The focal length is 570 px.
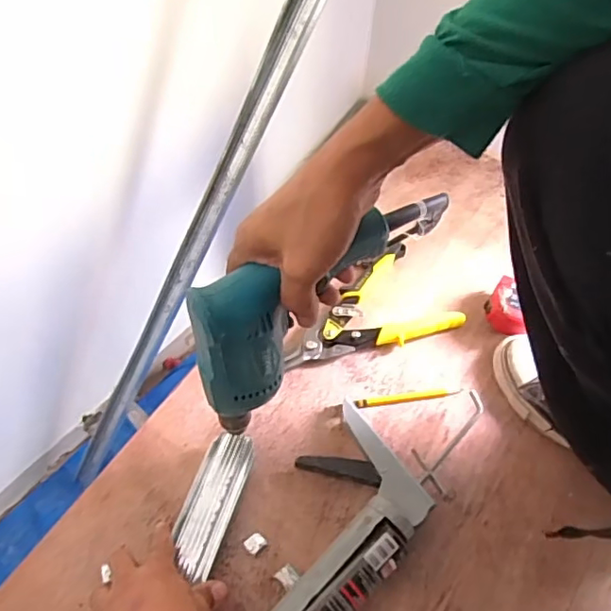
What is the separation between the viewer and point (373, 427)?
0.65m

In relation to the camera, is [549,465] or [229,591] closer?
[229,591]

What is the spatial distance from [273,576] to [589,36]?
52.8 cm

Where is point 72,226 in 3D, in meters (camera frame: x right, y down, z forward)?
(-0.401, -0.135, 0.991)

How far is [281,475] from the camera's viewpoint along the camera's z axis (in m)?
0.62

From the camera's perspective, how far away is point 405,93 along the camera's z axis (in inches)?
13.98

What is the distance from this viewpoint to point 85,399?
1.26 metres

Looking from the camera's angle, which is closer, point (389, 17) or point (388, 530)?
point (388, 530)

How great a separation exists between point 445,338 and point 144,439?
374 millimetres

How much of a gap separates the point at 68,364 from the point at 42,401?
9.2 centimetres

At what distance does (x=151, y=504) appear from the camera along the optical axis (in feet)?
1.97

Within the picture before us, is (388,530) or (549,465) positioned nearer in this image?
(388,530)

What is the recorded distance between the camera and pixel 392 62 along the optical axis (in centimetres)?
120.0

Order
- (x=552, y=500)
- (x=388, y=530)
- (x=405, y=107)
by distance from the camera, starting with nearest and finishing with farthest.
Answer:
(x=405, y=107), (x=388, y=530), (x=552, y=500)

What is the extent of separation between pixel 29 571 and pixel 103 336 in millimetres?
675

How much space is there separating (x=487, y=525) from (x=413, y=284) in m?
0.30

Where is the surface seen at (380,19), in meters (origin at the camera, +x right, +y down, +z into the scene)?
(0.145, -0.551, 1.110)

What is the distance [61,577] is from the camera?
56.1 cm

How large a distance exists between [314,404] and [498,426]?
0.21 meters

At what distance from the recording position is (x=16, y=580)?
1.834 ft

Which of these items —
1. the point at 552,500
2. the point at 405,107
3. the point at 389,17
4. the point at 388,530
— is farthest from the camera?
the point at 389,17

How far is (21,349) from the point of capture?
104.4 cm

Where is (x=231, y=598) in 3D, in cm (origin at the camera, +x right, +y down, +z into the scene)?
(-7.2, 28.9, 55.4)
